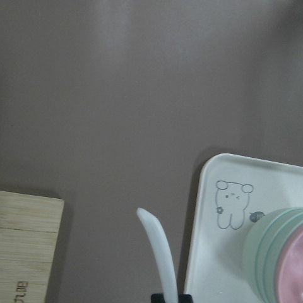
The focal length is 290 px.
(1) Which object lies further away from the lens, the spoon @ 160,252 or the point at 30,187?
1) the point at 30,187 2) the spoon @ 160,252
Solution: 1) the point at 30,187
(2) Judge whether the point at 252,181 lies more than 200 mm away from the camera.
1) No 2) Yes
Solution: 2) Yes
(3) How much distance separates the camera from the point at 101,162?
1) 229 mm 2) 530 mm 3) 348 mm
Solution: 3) 348 mm
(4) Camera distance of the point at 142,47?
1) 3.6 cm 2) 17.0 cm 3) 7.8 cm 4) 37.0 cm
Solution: 4) 37.0 cm
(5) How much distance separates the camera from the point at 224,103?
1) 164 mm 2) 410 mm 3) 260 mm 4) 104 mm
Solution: 2) 410 mm
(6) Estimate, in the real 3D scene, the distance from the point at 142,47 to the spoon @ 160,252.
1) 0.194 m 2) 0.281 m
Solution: 2) 0.281 m
